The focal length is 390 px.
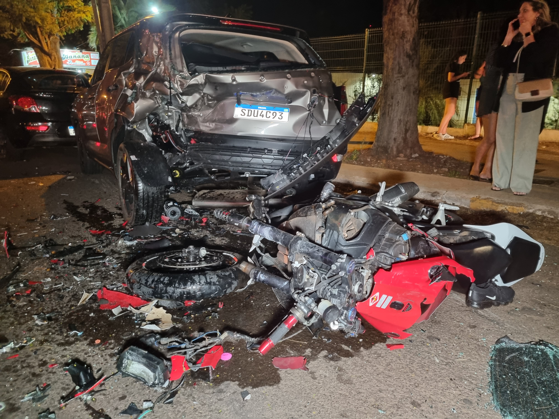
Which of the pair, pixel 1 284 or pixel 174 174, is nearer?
pixel 1 284

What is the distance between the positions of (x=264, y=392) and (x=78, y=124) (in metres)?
5.61

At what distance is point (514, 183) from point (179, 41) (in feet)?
13.9

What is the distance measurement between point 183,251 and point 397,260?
162 centimetres

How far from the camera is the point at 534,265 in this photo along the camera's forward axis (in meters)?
2.75

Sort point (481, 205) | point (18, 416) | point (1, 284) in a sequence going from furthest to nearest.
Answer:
1. point (481, 205)
2. point (1, 284)
3. point (18, 416)

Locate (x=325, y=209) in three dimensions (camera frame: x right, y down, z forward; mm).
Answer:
(310, 3, 2596)

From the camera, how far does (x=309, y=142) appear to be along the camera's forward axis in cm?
383

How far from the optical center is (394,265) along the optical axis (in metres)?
2.17

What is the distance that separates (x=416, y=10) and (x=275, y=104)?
4922mm

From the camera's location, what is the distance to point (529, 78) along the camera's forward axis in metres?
4.50

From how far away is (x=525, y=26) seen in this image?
15.0 feet

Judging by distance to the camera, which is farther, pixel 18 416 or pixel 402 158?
pixel 402 158

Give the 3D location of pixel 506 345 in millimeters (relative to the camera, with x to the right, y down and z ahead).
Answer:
(1339, 802, 2283)

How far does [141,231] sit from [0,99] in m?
6.01

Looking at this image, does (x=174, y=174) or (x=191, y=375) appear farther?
(x=174, y=174)

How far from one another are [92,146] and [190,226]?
87.2 inches

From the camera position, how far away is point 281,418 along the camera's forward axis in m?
1.76

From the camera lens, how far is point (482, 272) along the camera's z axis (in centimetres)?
256

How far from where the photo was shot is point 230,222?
9.66ft

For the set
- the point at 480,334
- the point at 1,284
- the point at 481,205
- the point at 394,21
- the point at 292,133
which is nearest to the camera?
the point at 480,334

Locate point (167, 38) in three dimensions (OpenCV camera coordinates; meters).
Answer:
(-1.04, -1.58, 3.57)

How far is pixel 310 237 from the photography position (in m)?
2.65
